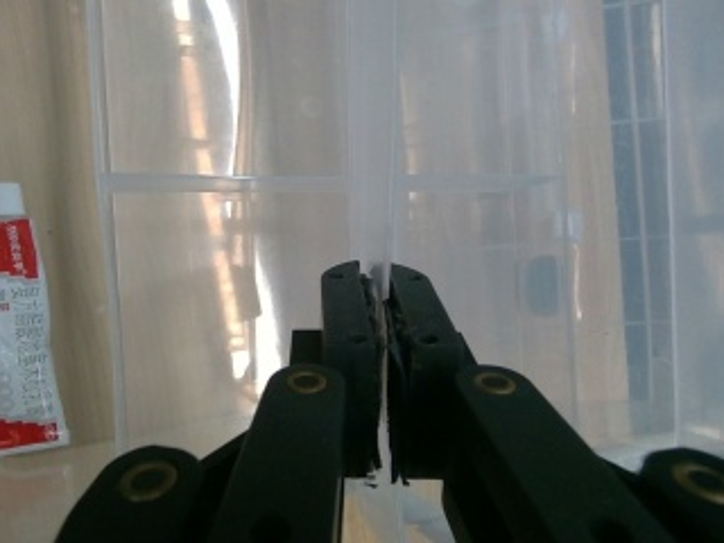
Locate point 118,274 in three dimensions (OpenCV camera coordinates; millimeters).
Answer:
(-132, 2, 258)

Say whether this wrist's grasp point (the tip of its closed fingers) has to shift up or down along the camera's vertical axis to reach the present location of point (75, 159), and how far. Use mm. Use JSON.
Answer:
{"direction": "up", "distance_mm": 66}

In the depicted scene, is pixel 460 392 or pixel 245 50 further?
pixel 245 50

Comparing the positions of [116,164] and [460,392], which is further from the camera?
[116,164]

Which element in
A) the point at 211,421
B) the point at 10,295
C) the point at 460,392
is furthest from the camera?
the point at 211,421

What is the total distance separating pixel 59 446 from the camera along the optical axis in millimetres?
246

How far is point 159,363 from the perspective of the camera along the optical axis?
26.7 cm

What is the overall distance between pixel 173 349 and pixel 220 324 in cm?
3.0

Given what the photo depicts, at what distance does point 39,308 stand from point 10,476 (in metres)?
0.096

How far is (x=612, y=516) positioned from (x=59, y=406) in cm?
24.2

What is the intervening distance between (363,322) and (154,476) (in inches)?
1.64

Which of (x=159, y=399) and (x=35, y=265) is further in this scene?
(x=159, y=399)

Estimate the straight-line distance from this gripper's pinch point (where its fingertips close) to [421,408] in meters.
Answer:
0.038

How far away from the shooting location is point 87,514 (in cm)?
4.9

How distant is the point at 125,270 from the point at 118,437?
9.2 cm

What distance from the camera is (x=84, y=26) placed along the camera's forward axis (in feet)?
0.822

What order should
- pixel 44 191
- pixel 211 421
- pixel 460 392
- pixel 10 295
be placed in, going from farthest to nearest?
pixel 211 421
pixel 44 191
pixel 10 295
pixel 460 392

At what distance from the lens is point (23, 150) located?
237mm

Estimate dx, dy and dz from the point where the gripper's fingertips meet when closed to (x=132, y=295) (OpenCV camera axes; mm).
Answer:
(-127, 7, 148)

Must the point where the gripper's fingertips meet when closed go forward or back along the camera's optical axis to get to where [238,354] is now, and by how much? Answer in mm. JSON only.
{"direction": "forward", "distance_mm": 173}

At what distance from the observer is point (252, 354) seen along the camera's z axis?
289 mm

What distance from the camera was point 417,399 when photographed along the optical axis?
79 mm

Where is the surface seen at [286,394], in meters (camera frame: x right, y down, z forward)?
(-0.011, 0.017, 0.068)

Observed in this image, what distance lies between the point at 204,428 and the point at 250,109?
0.185 metres

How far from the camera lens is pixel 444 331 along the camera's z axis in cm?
8.2

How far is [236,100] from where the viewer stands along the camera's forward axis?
273mm

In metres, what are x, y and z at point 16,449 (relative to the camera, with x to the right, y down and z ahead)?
(-0.160, 0.082, 0.215)
